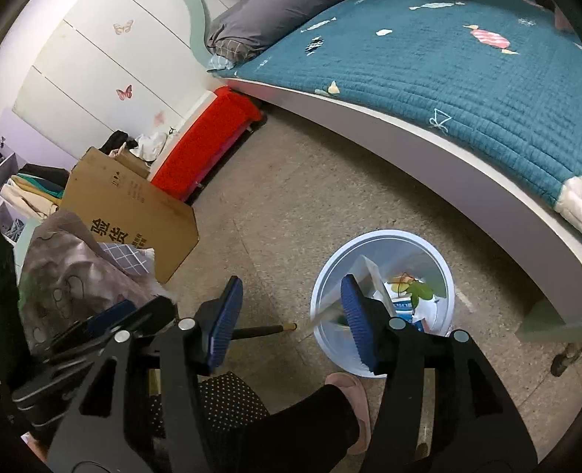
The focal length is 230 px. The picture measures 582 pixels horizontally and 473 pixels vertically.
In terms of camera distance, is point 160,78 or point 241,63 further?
point 160,78

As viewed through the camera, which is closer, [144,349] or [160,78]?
[144,349]

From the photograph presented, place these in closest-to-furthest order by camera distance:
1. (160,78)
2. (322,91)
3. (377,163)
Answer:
(322,91)
(377,163)
(160,78)

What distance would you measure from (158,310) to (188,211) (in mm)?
1379

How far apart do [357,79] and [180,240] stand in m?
1.187

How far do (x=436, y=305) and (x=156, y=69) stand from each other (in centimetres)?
189.4

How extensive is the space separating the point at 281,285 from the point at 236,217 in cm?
47.2

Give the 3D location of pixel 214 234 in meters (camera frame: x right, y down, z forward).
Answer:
(-0.402, -0.010, 1.161)

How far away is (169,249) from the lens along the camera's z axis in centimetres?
118.0

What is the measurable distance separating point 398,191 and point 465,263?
310mm

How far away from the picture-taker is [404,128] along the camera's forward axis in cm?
25.6

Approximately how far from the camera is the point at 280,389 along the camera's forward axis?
0.624m

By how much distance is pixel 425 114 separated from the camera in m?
0.217

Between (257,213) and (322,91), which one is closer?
(322,91)

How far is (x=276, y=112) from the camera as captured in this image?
131.3cm

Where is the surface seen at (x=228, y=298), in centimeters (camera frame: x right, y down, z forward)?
(-2.8, 2.9, 10.0)

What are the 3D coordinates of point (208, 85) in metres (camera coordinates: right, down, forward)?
(-0.592, -1.064, 1.285)

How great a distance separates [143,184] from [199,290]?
0.700 metres

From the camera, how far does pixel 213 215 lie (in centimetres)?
124.1

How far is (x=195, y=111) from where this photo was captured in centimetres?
111.4

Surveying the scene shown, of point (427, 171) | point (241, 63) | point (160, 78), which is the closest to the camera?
point (427, 171)

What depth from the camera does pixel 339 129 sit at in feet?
1.594

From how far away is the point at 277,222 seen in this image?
0.921 metres
